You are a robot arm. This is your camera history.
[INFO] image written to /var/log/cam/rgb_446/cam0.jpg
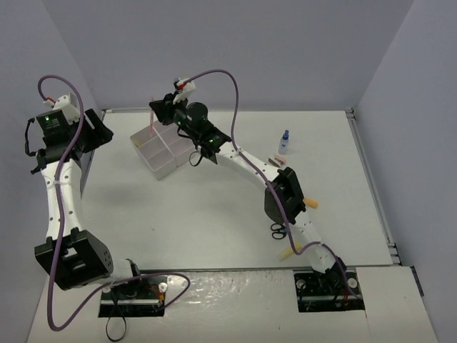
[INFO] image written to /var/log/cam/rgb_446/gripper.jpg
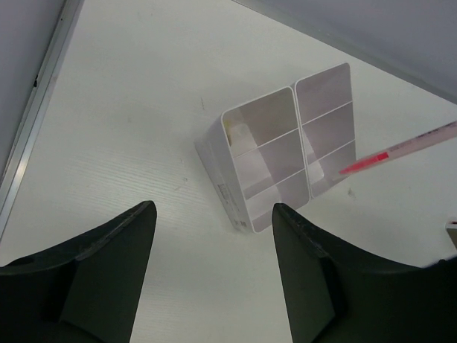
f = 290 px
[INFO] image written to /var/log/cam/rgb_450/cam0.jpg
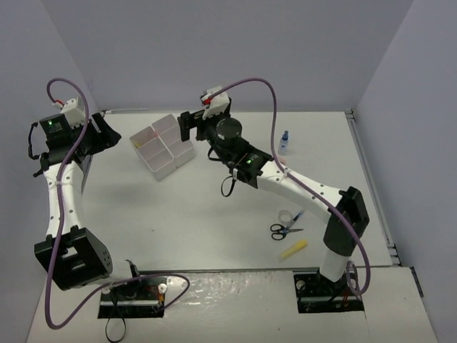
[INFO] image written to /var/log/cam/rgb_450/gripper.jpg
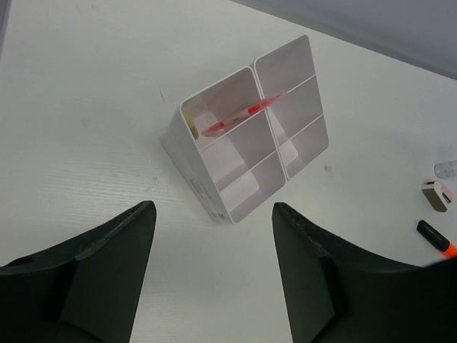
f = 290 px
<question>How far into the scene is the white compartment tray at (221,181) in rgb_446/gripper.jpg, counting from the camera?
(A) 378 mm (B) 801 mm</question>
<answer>(A) 378 mm</answer>
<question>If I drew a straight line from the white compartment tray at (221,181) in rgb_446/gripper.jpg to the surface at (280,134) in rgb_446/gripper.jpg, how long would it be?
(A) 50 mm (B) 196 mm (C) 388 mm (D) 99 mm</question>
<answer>(D) 99 mm</answer>
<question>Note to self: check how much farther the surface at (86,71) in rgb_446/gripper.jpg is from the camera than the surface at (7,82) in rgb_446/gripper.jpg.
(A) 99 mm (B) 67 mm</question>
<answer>(B) 67 mm</answer>
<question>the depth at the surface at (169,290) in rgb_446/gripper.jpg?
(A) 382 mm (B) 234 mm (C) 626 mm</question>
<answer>(A) 382 mm</answer>
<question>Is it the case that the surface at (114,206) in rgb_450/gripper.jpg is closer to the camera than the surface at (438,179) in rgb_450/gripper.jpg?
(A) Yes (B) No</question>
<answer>(A) Yes</answer>
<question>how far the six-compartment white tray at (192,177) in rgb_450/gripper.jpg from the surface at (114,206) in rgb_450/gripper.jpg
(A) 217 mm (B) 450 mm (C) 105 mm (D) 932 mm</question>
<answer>(C) 105 mm</answer>
